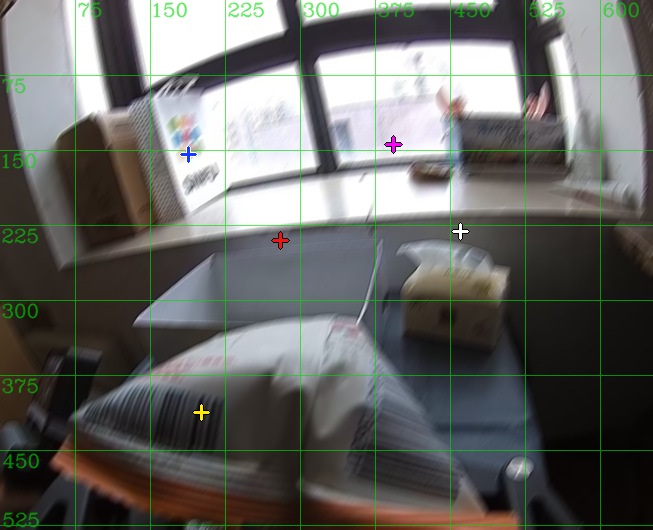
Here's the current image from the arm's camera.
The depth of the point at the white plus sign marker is fifty-two centimetres.
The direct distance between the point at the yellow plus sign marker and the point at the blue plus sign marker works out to one hundred seven centimetres.
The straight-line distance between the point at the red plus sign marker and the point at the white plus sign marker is thirty-two centimetres.
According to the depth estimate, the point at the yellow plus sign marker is six centimetres from the camera.
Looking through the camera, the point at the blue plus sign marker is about ninety-six centimetres away.
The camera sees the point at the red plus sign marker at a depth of sixty centimetres.
